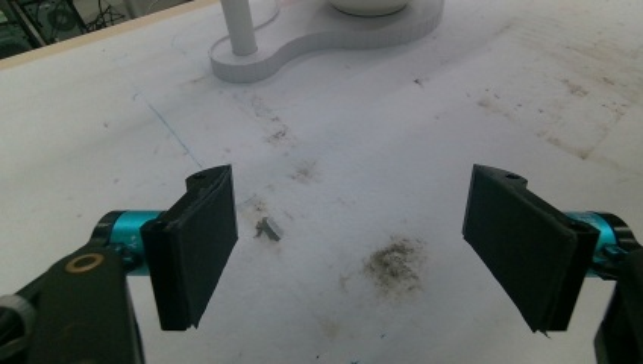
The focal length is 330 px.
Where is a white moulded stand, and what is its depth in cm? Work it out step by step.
Position in the image: (307, 26)
Edge pixels: (217, 41), (408, 41)
Size in pixels = 408 - 217 = 191 px
Actual size ~ 16.7 cm
Distance = focal length * actual size / size in pixels = 330 * 16.7 / 191 = 28.9 cm
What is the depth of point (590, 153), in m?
0.203
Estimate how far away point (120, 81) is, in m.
0.268
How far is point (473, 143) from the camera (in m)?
0.211
